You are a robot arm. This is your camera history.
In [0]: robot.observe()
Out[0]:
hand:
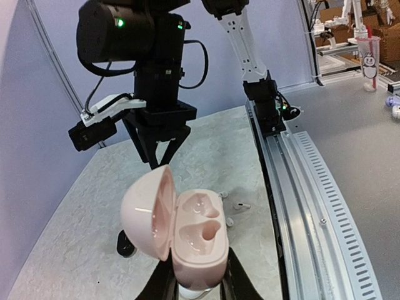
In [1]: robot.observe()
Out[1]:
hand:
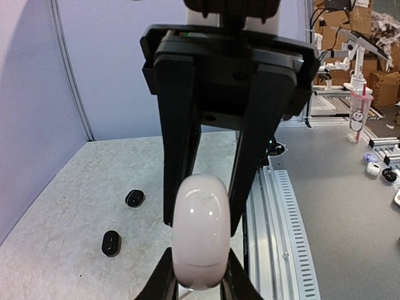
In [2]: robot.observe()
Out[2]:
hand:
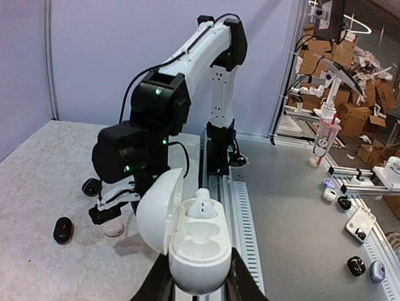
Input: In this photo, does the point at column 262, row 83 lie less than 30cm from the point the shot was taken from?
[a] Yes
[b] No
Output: b
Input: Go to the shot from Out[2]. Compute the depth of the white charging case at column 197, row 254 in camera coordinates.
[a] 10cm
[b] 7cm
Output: b
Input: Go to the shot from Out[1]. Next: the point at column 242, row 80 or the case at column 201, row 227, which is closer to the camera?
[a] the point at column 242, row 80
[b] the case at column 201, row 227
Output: b
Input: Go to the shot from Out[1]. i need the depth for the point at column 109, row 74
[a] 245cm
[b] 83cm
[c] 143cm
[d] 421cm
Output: b
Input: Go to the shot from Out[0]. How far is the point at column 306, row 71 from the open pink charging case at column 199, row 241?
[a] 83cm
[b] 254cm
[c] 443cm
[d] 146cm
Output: a
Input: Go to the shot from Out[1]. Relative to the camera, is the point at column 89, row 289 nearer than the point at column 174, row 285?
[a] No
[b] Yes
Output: a
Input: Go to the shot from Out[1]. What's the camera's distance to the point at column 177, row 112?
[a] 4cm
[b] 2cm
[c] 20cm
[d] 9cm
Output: d
